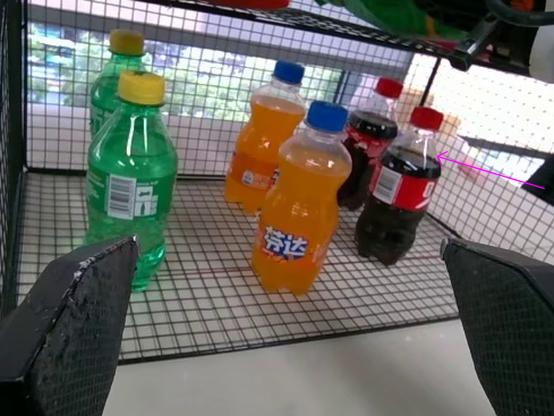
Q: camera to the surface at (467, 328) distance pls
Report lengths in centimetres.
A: 9.4 cm
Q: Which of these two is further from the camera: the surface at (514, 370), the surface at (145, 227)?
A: the surface at (145, 227)
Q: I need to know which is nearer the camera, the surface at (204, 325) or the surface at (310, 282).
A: the surface at (204, 325)
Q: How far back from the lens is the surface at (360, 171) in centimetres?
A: 50.6 cm
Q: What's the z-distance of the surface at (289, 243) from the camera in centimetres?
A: 34.6 cm
